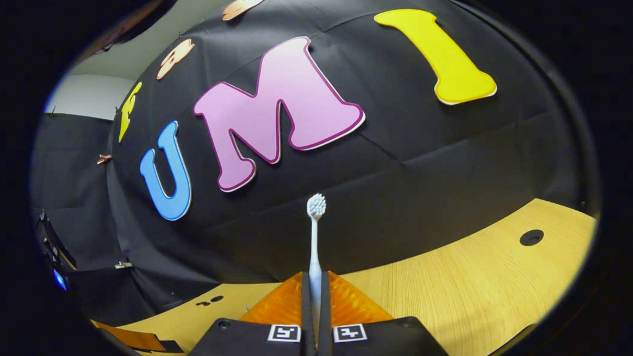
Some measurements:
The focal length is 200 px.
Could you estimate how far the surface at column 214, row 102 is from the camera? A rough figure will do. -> approx. 39 centimeters
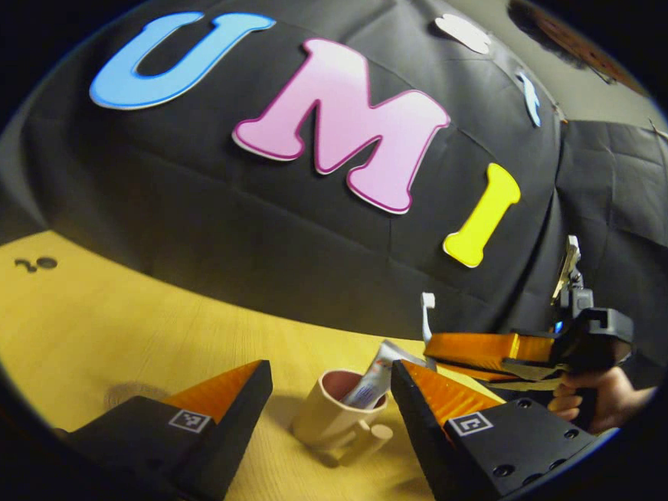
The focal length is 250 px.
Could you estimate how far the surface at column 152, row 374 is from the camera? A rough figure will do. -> approx. 19 centimeters
